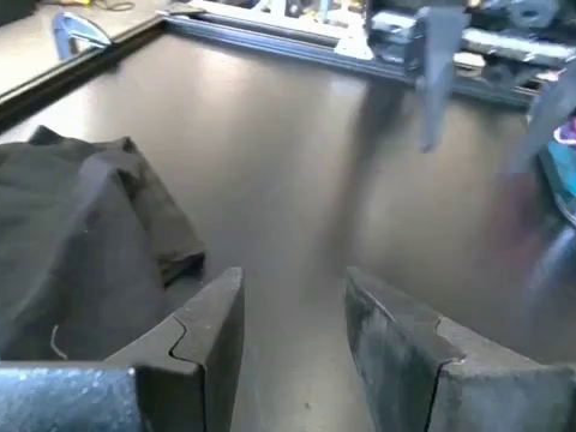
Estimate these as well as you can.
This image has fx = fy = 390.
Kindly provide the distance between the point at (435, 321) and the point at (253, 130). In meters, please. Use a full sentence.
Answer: The distance separating the point at (435, 321) and the point at (253, 130) is roughly 0.377 meters.
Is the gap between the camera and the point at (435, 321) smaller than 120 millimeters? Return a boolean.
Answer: True
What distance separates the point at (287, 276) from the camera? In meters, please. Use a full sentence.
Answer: The camera is separated from the point at (287, 276) by 0.283 meters.
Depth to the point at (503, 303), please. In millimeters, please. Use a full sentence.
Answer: The distance between the lens and the point at (503, 303) is 289 millimeters.
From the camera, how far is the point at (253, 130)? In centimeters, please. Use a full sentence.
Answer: The distance between the lens and the point at (253, 130) is 42.8 centimeters.
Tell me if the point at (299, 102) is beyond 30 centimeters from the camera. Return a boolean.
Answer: True
